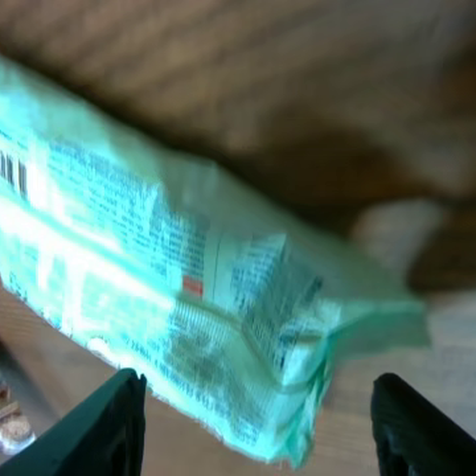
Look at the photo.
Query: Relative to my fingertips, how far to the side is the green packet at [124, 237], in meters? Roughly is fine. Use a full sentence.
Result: The side-to-side move that centers the gripper on the green packet at [124, 237] is 0.03 m to the left.
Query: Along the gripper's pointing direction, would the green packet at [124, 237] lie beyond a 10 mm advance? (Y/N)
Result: Y
